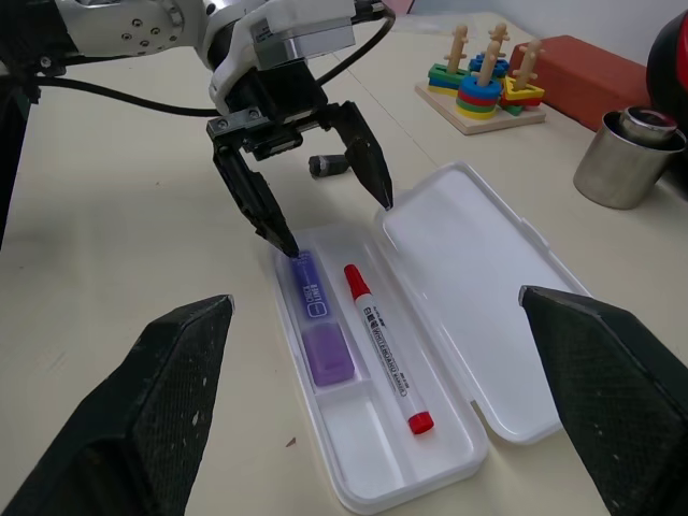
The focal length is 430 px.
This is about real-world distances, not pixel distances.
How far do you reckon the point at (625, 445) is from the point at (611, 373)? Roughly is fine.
1 centimetre.
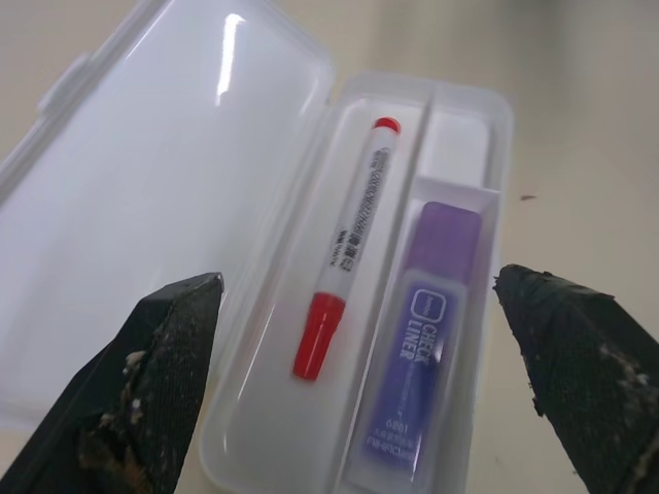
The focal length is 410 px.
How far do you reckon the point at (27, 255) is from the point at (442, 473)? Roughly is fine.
16 centimetres.
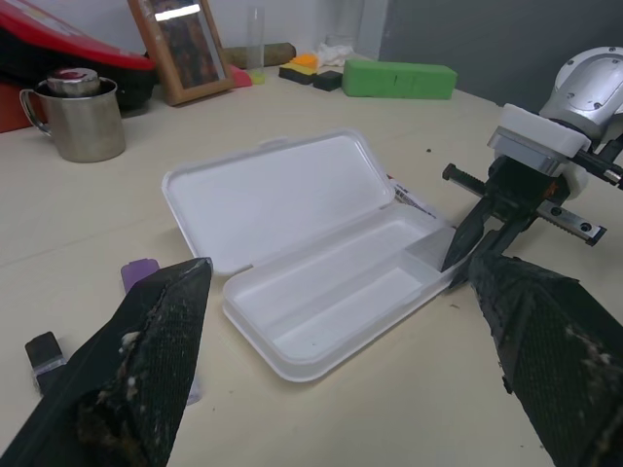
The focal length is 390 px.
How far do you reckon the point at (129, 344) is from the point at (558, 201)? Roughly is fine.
33 centimetres.
